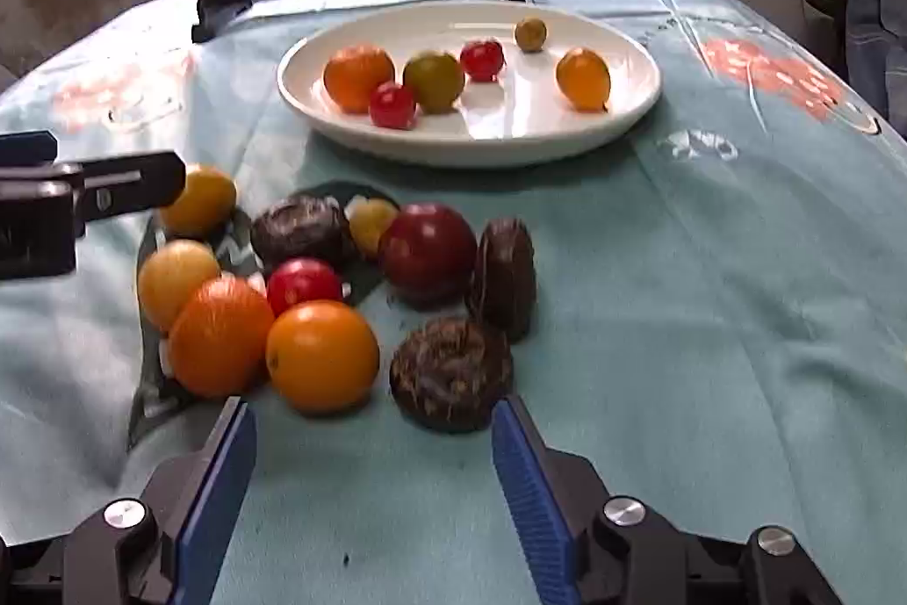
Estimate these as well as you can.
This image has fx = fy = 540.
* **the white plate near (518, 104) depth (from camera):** 33.4 cm
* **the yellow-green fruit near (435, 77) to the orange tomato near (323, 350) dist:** 20.7 cm
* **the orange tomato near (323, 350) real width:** 3.8 cm
